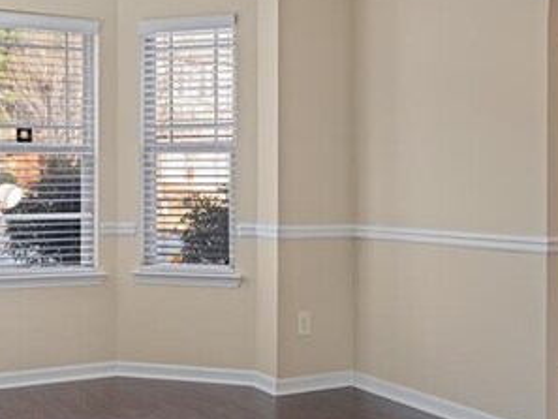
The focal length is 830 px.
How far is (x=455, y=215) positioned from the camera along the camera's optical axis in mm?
4450

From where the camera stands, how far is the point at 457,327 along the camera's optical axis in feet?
14.6

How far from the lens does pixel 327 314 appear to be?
5041 millimetres

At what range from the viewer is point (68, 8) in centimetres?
498

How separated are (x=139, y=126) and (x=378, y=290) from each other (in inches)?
69.2

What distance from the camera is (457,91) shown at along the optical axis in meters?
4.44

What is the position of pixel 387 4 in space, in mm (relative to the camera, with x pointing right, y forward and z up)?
(618, 4868, 1176)

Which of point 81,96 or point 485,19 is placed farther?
point 81,96

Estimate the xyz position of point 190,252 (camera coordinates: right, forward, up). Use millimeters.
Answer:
(-552, 5163, -269)

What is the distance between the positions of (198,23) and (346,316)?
2.00 metres

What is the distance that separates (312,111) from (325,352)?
1.43m

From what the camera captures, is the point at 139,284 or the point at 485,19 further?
the point at 139,284

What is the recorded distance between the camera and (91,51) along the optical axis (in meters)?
5.08

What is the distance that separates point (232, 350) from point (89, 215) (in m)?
1.22

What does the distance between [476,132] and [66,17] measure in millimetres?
2494

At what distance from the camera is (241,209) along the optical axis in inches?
200

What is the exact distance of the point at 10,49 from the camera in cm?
483

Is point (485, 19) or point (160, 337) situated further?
point (160, 337)

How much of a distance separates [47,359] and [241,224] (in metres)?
1.44

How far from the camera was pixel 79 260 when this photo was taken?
5.11m

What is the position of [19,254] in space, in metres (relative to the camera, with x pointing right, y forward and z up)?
(-1.56, 4.90, -0.27)
